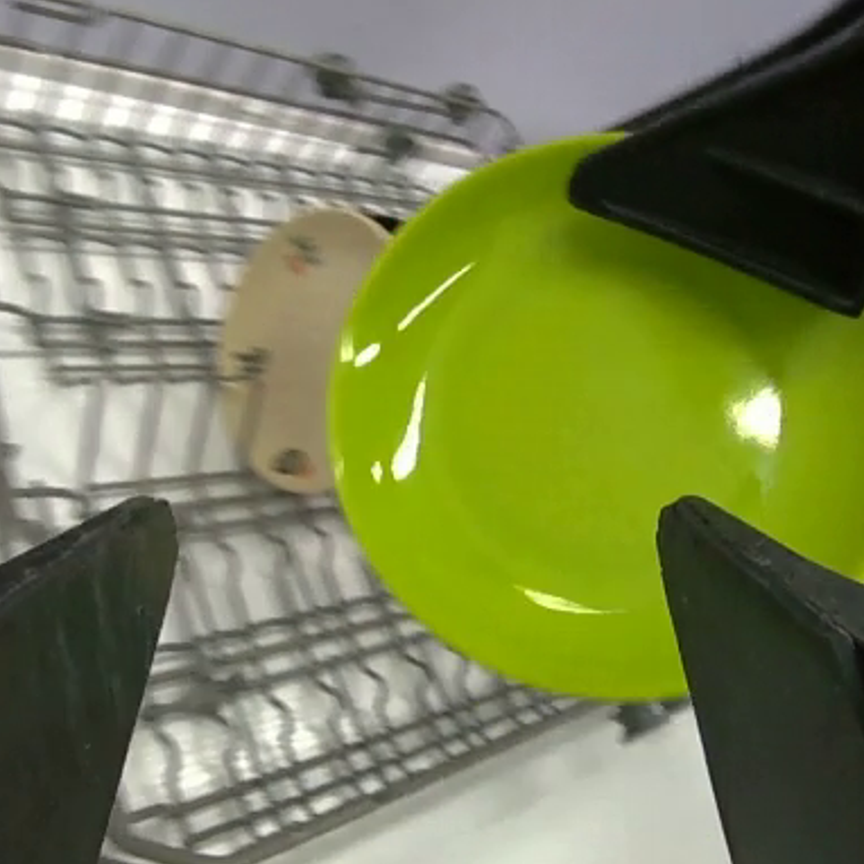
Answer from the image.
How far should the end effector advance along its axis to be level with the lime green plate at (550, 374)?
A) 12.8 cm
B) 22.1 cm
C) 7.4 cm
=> C
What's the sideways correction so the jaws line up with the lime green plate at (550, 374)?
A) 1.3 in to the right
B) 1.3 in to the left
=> A
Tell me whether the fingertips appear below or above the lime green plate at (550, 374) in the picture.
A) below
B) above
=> A
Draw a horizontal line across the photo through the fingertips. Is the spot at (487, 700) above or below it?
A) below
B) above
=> A
